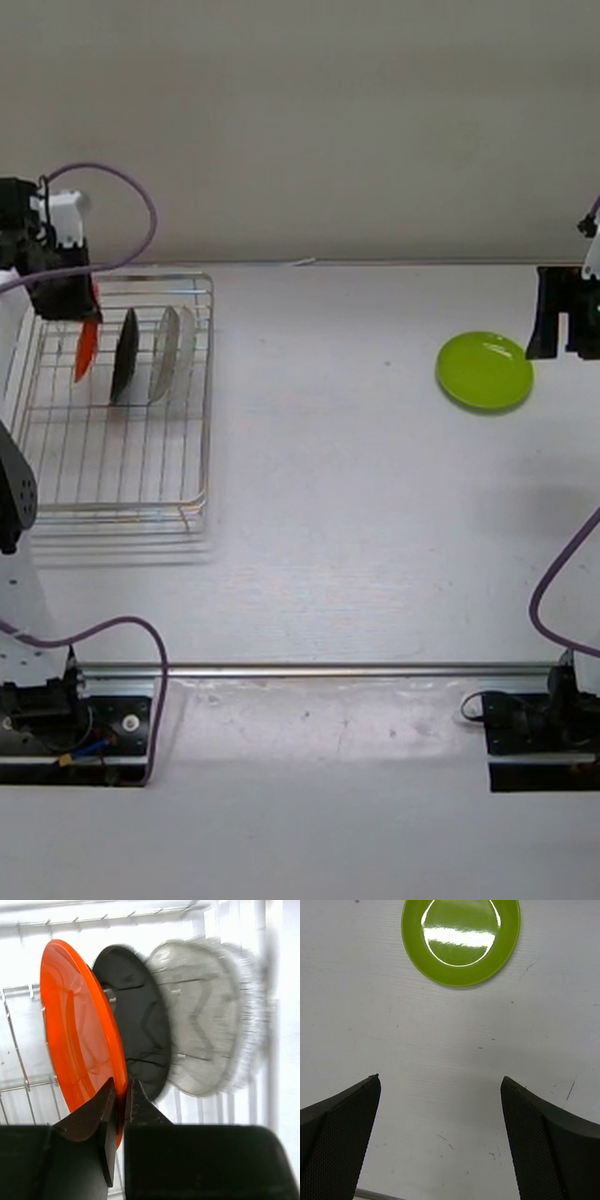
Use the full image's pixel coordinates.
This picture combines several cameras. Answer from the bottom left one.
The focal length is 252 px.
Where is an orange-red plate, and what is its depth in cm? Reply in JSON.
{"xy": [76, 1037], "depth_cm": 21.2}
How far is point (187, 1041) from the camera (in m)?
0.249
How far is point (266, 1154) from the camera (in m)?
0.031
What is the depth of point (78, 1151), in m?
0.047
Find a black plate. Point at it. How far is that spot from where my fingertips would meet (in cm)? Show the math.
Where the fingertips would meet: at (123, 1084), depth ≈ 14.9 cm
Black plate: at (137, 1028), depth ≈ 21.4 cm
Forward = object depth − fingertip depth = 21.4 − 14.9 = 6.5 cm
Right of the fingertips ≈ 1.0 cm
Down from the fingertips ≈ -4.0 cm
Total distance = √(forward² + right² + down²) = √(6.5² + 1.0² + (-4.0)²) = 7.7 cm
